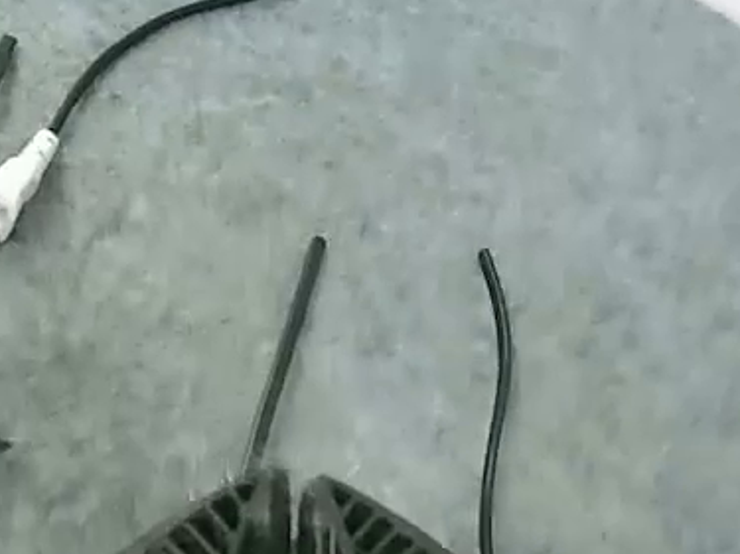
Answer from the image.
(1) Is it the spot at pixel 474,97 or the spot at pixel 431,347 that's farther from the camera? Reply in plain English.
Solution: Of the two, the spot at pixel 474,97 and the spot at pixel 431,347, the farther is the spot at pixel 474,97.
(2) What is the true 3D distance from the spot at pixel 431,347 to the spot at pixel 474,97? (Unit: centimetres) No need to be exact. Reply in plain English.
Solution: From the spot at pixel 431,347 to the spot at pixel 474,97 it is 11 centimetres.
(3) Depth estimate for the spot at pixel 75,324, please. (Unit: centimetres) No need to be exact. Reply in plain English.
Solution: The estimated depth of the spot at pixel 75,324 from the camera is 26 centimetres.
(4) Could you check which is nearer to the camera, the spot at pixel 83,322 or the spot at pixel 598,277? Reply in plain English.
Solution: Of the two, the spot at pixel 83,322 and the spot at pixel 598,277, the one nearest the camera is the spot at pixel 83,322.
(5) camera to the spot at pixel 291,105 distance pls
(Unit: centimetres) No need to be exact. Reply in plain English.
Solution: The image puts the spot at pixel 291,105 at a depth of 31 centimetres.
